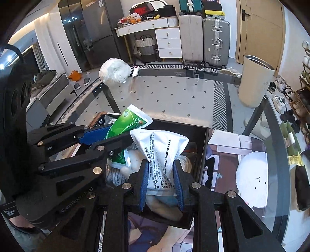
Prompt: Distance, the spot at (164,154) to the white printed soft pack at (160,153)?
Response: 0.5 cm.

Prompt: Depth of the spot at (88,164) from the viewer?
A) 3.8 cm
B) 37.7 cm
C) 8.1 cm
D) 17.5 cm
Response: C

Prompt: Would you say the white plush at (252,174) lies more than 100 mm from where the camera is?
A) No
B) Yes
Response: B

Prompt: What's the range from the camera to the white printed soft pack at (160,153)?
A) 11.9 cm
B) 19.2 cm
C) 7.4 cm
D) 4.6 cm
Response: A

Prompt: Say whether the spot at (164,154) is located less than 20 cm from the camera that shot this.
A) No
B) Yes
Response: B

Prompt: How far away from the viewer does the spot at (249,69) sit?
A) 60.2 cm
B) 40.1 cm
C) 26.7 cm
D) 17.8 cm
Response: D

